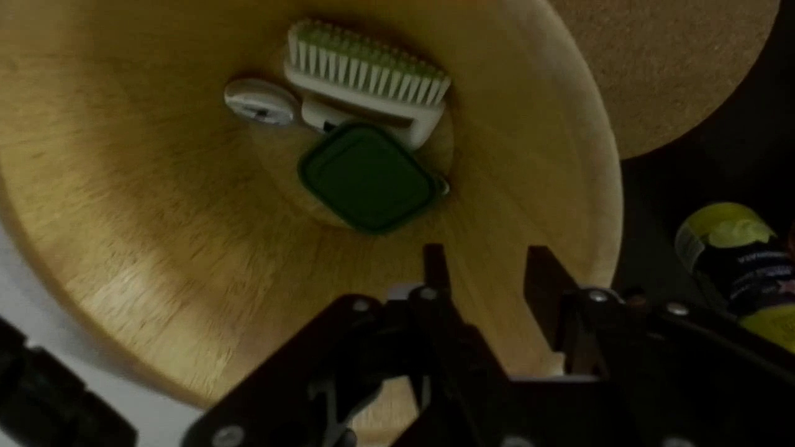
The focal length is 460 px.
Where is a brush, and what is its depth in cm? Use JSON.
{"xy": [370, 71], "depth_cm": 28.3}
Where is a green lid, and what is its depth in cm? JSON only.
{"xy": [370, 177], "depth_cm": 33.8}
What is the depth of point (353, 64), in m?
0.28
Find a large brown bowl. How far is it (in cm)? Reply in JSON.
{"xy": [186, 297], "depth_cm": 31.2}
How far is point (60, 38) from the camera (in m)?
0.21
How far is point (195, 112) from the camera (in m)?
0.31
